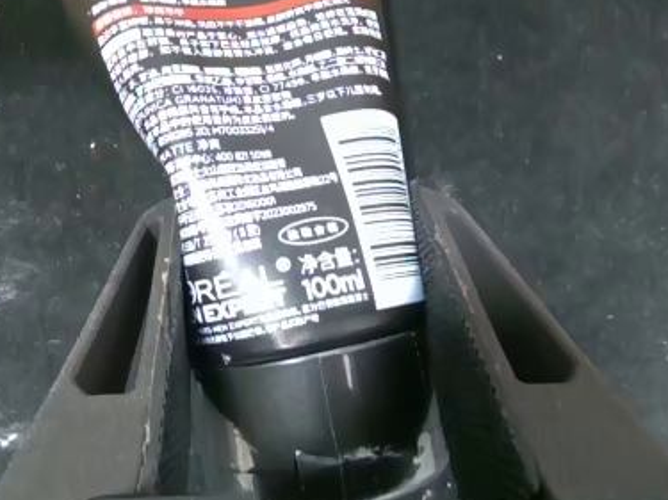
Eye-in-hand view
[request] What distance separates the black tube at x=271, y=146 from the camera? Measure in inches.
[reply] 4 in
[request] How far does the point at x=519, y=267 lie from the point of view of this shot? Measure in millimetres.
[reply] 152 mm
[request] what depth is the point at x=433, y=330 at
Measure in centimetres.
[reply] 11 cm
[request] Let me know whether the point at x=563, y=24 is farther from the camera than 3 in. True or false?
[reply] True
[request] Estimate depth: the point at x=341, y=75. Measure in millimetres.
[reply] 113 mm
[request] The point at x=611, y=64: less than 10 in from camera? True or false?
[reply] True
